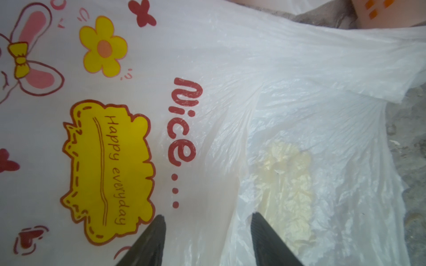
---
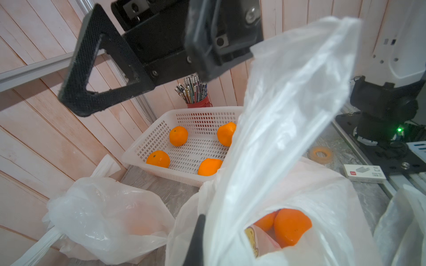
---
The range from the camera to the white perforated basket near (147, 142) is 51.5 cm.
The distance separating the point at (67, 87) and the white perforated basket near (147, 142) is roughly 47.1 cm.
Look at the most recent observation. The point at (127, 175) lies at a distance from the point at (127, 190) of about 31.6 cm.
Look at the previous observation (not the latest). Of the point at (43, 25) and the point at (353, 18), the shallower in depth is the point at (43, 25).
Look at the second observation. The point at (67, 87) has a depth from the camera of 7.0 cm.
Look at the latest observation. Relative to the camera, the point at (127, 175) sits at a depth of 55.0 cm.
